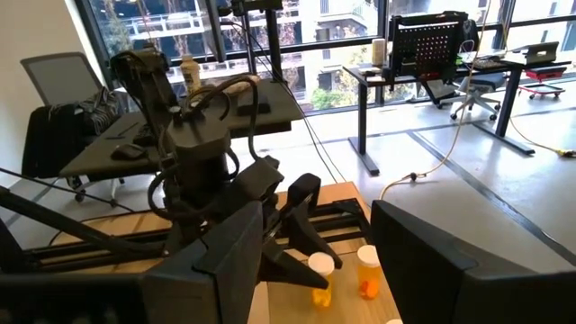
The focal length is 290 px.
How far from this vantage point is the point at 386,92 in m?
3.840

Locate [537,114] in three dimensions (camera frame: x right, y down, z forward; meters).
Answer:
(2.669, -0.516, 3.158)

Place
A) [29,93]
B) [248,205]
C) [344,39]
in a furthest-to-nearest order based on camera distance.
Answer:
[344,39] > [29,93] > [248,205]

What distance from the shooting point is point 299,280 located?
0.304 m

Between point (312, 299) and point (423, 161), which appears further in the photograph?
point (423, 161)

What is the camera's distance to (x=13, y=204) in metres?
0.529

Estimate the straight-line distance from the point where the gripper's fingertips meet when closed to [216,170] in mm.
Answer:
251

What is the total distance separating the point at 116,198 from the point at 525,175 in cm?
327.3

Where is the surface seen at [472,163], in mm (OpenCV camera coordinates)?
(1526, 12, 2481)

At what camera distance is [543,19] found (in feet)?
11.588

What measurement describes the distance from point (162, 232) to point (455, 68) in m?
2.340

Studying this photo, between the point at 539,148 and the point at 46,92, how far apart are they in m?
4.065

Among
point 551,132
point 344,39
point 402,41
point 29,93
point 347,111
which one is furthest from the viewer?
point 347,111

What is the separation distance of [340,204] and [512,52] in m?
2.670

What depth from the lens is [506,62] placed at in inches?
87.56

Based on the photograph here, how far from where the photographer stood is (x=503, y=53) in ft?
8.056

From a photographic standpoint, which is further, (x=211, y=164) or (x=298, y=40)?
(x=298, y=40)

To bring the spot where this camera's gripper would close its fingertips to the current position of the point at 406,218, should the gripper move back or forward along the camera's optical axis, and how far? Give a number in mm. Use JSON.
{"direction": "back", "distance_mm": 22}

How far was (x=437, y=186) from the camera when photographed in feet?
7.340

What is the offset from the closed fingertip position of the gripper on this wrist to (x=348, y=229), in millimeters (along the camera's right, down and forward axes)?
(113, 133, 548)

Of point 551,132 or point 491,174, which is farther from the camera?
point 551,132

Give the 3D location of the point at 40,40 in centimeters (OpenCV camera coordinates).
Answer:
(-232.2, -111.4, 263.9)

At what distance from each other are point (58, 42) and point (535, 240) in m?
4.138

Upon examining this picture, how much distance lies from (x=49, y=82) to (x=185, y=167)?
8.416 ft

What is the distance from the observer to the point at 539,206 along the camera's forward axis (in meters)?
1.924

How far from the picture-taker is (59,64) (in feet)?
7.367

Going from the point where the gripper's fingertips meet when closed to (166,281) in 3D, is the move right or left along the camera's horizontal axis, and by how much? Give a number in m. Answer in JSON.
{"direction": "left", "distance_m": 0.029}
